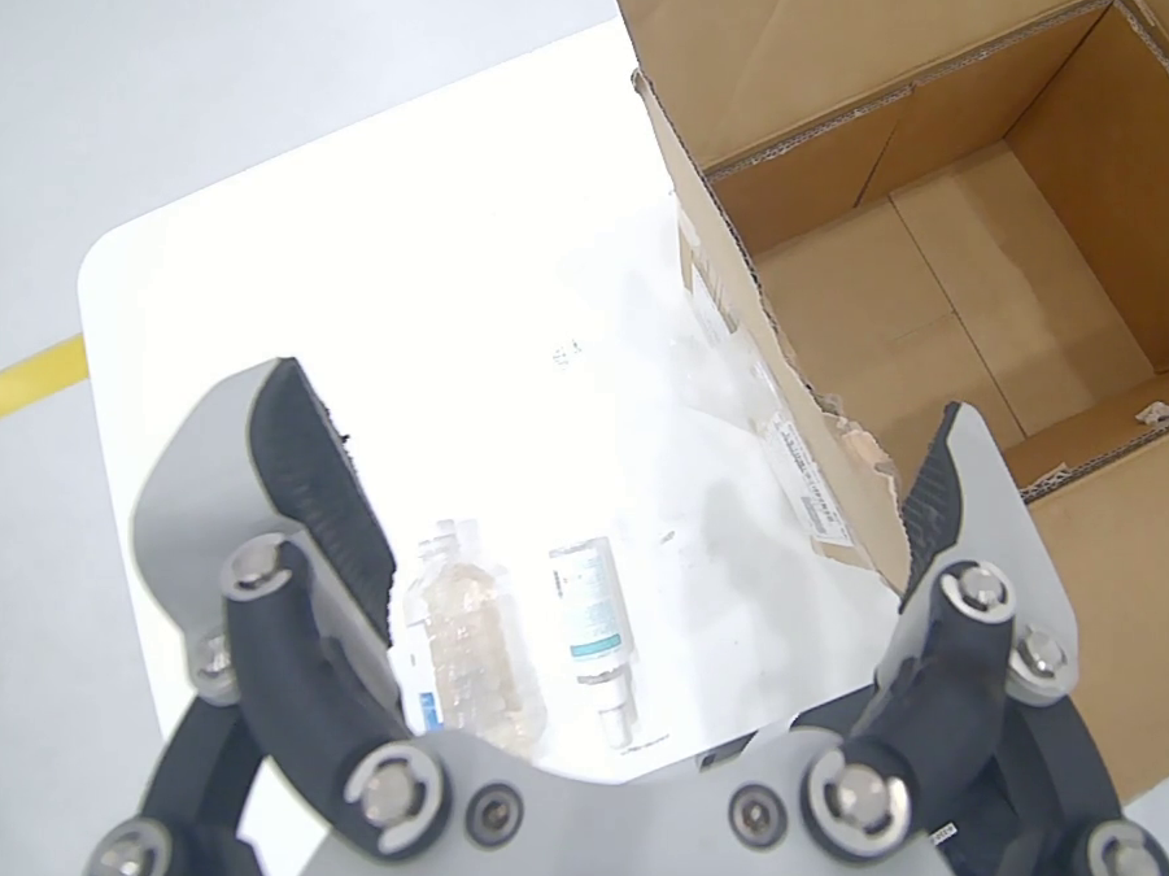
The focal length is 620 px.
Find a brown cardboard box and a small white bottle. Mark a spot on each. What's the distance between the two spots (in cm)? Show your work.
Brown cardboard box: pixel (952, 165), depth ≈ 50.2 cm
Small white bottle: pixel (584, 570), depth ≈ 43.9 cm
Difference across the image ≈ 42.9 cm
Depth difference = 50.2 − 43.9 = 6.3 cm
Distance = √(difference across the image² + depth difference²) = √(42.9² + 6.3²) = 43.4 cm
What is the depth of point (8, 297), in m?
1.149
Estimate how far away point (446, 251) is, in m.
0.532
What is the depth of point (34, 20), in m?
1.245
